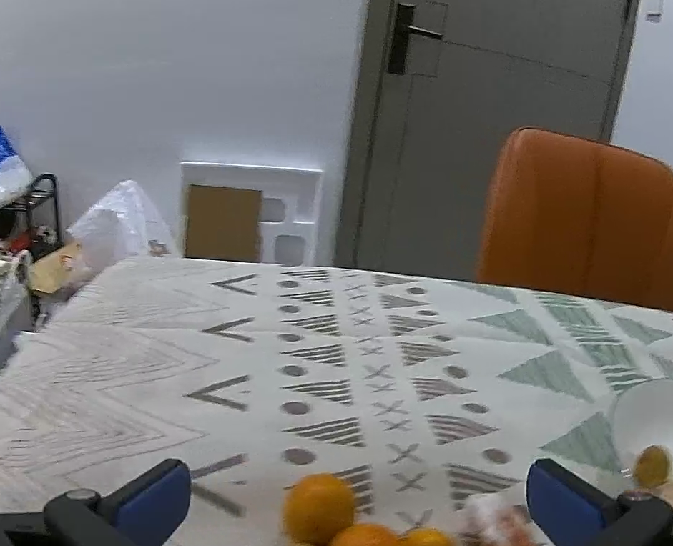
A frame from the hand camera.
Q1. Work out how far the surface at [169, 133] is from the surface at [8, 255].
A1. 0.65 m

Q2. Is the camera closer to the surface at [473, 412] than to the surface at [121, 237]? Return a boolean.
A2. true

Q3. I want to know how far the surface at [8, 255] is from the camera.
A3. 1.47 m

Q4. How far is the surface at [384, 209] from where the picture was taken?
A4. 1.75 m

